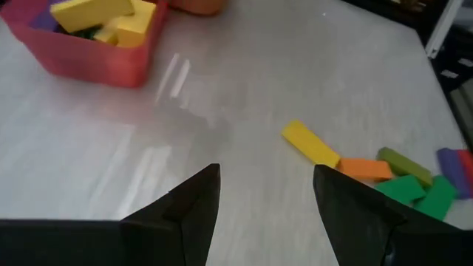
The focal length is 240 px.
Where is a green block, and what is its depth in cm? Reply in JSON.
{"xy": [403, 166], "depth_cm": 32.0}
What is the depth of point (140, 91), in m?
0.293
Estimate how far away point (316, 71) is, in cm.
40.6
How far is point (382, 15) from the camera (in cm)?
59.6
